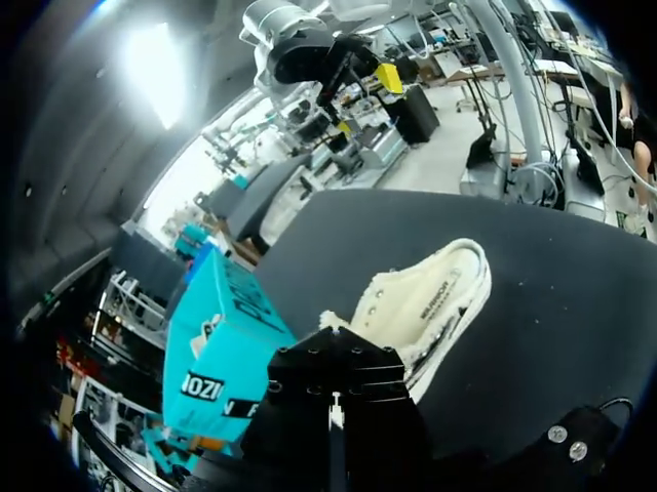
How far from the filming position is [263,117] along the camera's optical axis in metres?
1.747

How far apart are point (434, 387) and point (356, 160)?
2399 mm

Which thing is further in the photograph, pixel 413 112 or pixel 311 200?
pixel 413 112

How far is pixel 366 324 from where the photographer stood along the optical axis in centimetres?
21.6

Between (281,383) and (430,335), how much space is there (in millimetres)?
123

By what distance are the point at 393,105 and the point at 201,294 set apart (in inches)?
85.40

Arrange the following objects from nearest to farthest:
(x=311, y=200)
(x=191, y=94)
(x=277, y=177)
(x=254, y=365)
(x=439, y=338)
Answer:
(x=439, y=338) → (x=254, y=365) → (x=311, y=200) → (x=277, y=177) → (x=191, y=94)

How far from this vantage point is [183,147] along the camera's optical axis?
374.7 centimetres

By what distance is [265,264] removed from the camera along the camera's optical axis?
2.091 feet

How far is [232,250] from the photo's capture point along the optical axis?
1254 millimetres

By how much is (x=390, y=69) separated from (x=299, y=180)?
1248mm

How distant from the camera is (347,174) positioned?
7.667 feet

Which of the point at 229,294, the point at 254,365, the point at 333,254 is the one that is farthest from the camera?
the point at 333,254

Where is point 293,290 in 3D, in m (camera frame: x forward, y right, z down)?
(0.466, -0.091, 0.085)

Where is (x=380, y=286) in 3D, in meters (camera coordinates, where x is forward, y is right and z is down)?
(0.207, 0.045, 0.034)

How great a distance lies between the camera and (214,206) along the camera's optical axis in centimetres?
195.3

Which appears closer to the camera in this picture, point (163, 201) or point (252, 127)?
point (252, 127)

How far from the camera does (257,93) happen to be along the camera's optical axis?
1027 mm

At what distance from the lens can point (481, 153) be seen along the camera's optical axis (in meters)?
0.818

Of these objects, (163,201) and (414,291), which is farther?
(163,201)

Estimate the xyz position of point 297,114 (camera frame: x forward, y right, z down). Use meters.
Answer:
(3.245, -0.661, -2.435)

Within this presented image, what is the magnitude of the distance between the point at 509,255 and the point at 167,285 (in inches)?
75.17

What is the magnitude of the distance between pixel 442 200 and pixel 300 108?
398.2 cm
